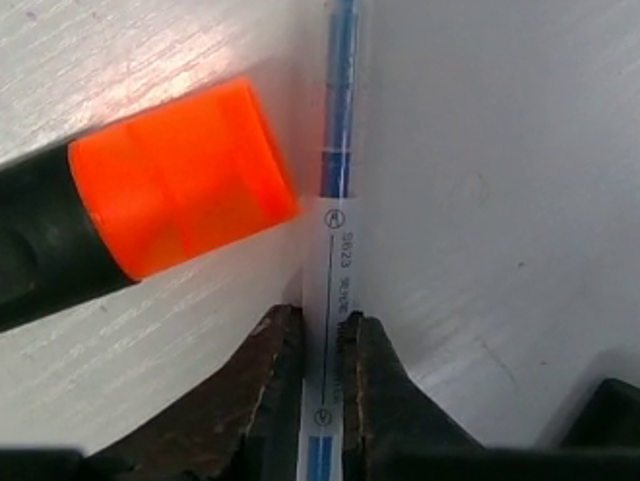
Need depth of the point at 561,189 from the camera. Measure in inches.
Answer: ~5.8 inches
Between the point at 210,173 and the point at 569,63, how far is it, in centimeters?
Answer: ~6.9 centimeters
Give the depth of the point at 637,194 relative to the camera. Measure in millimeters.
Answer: ~147 millimeters
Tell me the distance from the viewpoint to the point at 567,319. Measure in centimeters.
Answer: ~15.4 centimeters
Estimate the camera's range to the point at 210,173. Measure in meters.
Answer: ~0.128 meters
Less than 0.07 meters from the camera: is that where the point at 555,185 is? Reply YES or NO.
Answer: NO
